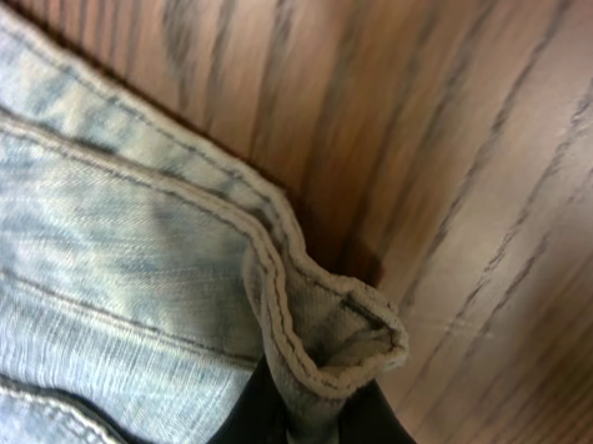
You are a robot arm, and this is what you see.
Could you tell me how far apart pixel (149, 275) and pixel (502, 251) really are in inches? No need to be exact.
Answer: I'd say 3 inches.
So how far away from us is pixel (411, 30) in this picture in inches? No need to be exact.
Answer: It's 3 inches away.
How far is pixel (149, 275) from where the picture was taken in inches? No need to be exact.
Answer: Its depth is about 3 inches.
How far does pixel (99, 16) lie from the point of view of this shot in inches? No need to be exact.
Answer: 3 inches, roughly.
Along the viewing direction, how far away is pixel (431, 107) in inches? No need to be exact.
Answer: 3 inches from the camera.
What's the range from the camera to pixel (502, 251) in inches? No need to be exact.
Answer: Pixel (502, 251) sits about 3 inches away.
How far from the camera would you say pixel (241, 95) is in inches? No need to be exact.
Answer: Pixel (241, 95) sits about 3 inches away.
